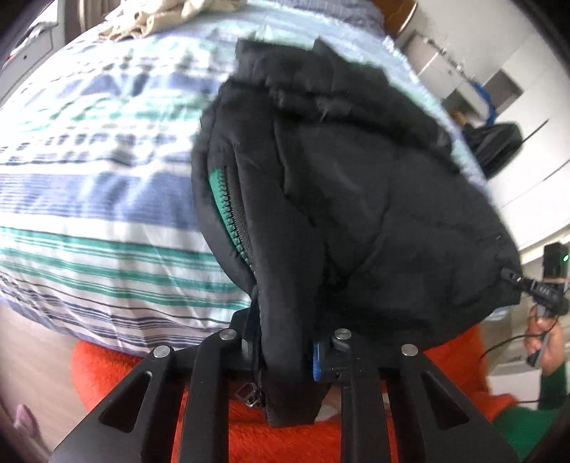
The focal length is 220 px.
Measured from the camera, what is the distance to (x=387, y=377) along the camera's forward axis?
2.29 inches

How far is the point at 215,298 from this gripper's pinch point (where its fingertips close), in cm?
5.3

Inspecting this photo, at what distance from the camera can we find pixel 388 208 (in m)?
0.180

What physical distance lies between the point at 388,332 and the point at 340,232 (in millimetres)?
88

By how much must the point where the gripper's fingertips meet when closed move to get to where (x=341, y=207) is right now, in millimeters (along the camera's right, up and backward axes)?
(44, 57, -30)

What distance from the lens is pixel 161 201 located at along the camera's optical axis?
0.520 feet

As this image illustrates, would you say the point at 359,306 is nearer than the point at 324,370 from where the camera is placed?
No

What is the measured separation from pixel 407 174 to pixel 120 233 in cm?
28.1

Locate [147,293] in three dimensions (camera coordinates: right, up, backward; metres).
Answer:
(-0.098, -0.041, -0.135)

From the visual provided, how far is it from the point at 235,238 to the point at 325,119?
0.539 ft

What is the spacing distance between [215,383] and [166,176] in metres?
0.174

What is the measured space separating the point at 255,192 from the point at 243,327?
0.068 meters

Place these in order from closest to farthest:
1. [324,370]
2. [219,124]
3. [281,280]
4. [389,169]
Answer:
[324,370]
[281,280]
[219,124]
[389,169]

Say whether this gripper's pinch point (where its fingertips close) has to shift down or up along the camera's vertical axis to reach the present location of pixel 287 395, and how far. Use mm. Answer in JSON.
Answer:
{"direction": "down", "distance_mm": 32}

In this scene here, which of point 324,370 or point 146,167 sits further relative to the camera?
point 146,167

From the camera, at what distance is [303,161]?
16.9 cm

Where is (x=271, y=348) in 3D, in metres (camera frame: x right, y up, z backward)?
(-0.004, -0.043, -0.078)

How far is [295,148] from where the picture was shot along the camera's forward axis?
171mm

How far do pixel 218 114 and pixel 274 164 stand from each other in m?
0.069

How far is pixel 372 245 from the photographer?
15.9 cm

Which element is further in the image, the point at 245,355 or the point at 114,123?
the point at 114,123

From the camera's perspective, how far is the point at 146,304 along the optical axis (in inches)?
5.25

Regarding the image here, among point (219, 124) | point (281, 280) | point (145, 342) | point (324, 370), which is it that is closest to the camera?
point (324, 370)

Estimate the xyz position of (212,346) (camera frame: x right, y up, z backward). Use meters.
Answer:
(-0.024, -0.037, -0.067)

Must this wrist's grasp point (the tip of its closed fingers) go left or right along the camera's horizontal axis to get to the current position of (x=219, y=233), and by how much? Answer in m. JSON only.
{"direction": "left", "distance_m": 0.038}

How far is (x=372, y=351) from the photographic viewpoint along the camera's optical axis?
0.211 feet

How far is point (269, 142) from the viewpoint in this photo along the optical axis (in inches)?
6.41
